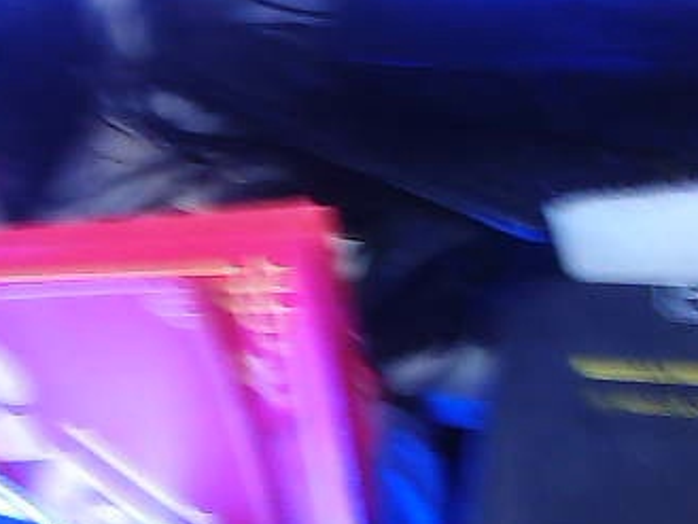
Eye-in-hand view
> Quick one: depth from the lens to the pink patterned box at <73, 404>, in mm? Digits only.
498
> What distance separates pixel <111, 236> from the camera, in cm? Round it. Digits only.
47
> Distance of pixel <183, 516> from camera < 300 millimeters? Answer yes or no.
No
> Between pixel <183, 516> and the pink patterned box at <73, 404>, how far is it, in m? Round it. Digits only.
0.08
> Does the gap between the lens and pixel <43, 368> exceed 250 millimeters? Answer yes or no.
Yes
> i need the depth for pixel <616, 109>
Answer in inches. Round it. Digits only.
26
